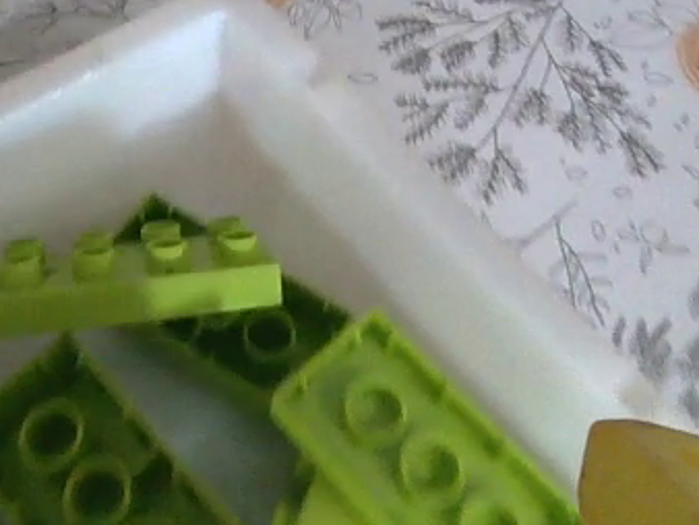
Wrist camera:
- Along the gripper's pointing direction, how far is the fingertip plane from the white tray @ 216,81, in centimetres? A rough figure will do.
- 12 cm
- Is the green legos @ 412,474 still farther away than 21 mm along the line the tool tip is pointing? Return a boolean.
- True
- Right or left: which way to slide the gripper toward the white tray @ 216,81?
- Left
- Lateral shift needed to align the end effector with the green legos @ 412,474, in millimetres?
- 28 mm right
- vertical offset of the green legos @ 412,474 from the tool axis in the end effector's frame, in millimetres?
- 53 mm down
